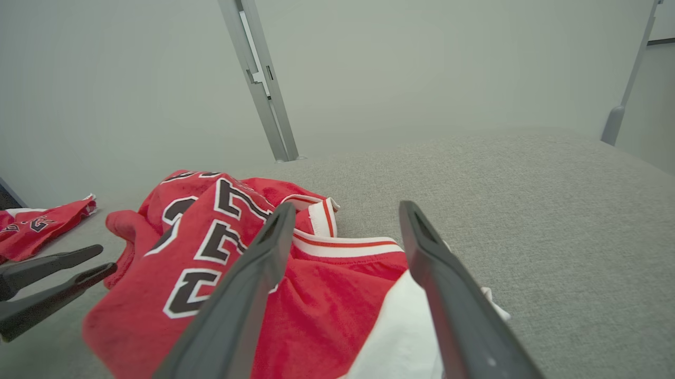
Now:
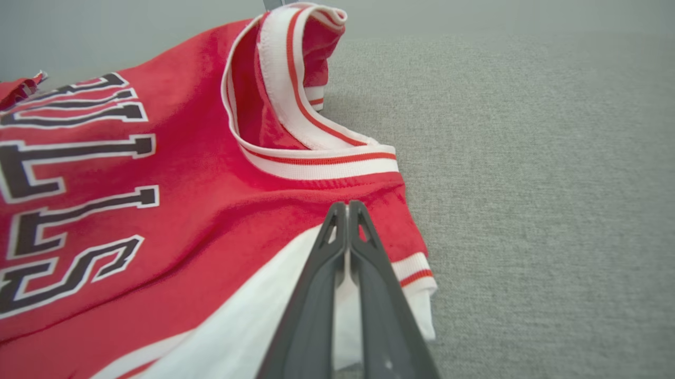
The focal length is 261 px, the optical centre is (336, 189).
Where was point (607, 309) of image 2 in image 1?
[501, 286]
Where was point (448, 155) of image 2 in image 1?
hidden
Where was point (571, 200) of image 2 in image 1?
[476, 233]
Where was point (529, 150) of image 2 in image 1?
[450, 210]
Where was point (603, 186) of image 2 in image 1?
[494, 223]
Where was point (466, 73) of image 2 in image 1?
[411, 170]
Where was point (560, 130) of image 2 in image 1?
[468, 196]
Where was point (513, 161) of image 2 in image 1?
[442, 217]
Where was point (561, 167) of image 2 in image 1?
[469, 217]
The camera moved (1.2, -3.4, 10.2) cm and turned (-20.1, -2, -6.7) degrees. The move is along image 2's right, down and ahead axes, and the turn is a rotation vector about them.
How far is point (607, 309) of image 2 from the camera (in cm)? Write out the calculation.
Same point in image 1: (501, 286)
Lens distortion: too large to triangulate
Depth ≈ 10.5 cm
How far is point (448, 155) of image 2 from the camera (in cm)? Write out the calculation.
Same point in image 1: hidden, so can't triangulate
Depth ≈ 16.3 cm
